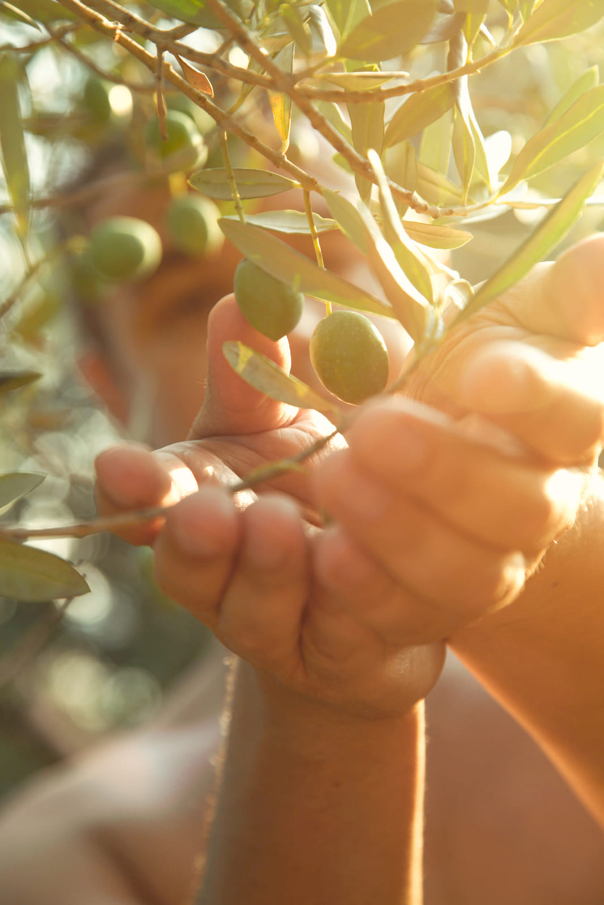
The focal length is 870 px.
What's the overall length of the narrow green leaf @ (x=298, y=268)?
About 0.044 m
What's the ripe green olive @ (x=350, y=356)'s width?
About 0.018 m
What's the distance from my viewpoint to the ripe green olive @ (x=350, y=356)?
About 0.212 m
What's the distance from my viewpoint to the narrow green leaf @ (x=298, y=268)?
About 0.192 m
